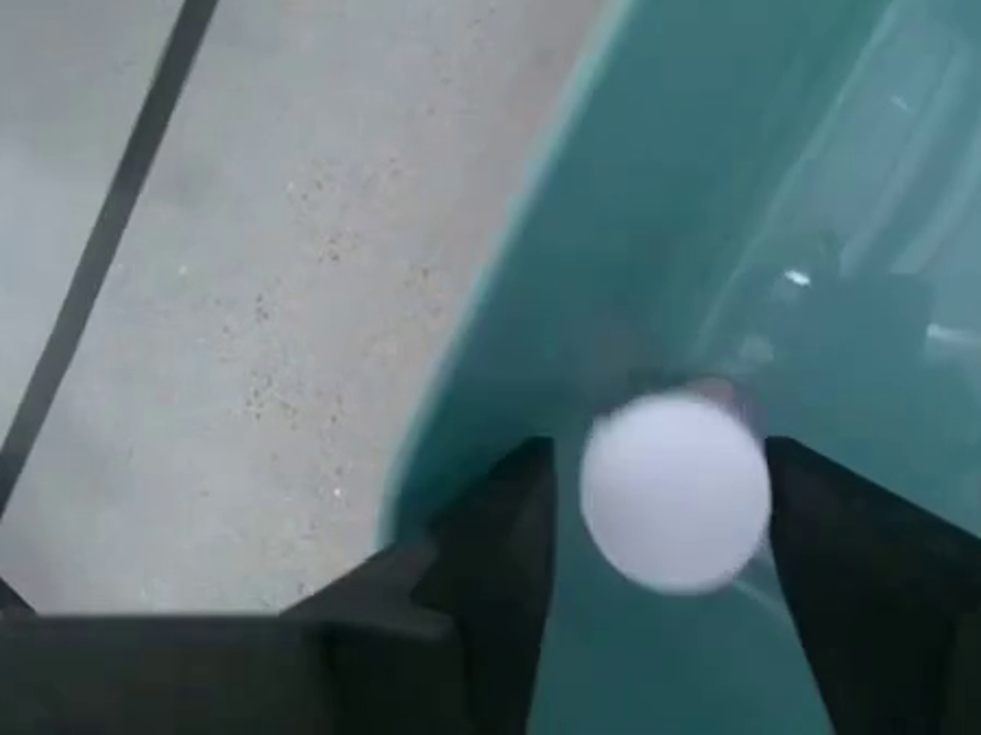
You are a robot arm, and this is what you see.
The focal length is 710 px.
* **required jaw opening for the white cap at column 672, row 472:** 1.0 in.
* **d(the white cap at column 672, row 472, the teal bin at column 901, row 201):** 3.1 in.
* **the white cap at column 672, row 472 distance from lens:** 3.9 in.
